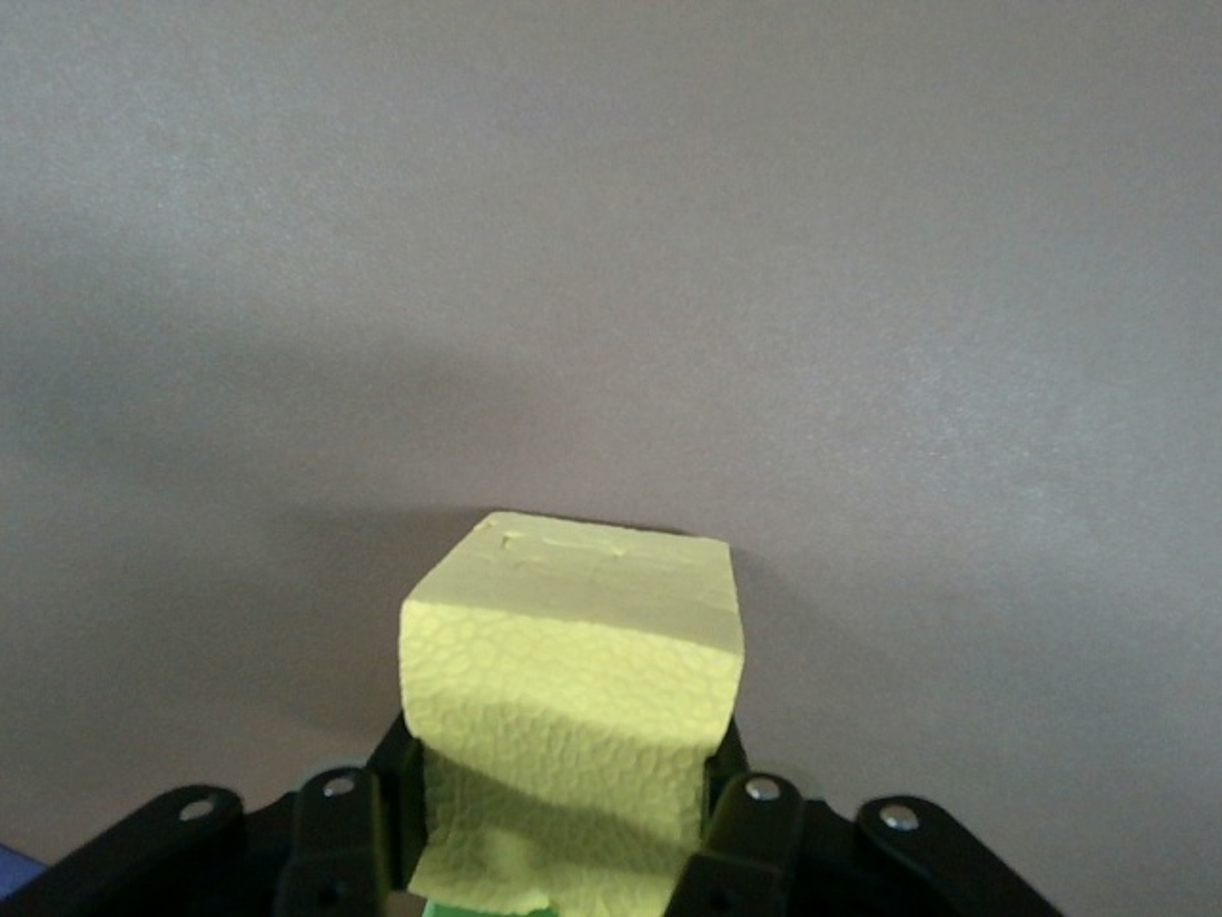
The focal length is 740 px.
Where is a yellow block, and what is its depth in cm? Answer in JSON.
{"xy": [569, 650], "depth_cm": 12.2}
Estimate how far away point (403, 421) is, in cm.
18.7
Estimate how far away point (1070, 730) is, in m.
0.201
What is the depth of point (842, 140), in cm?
18.4
